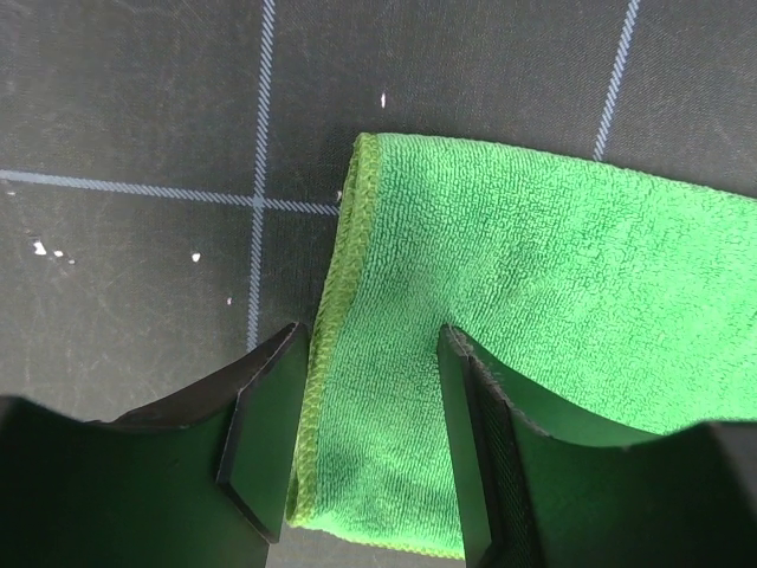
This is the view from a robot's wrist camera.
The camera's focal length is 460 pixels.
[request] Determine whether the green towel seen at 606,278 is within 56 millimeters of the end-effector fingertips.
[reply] no
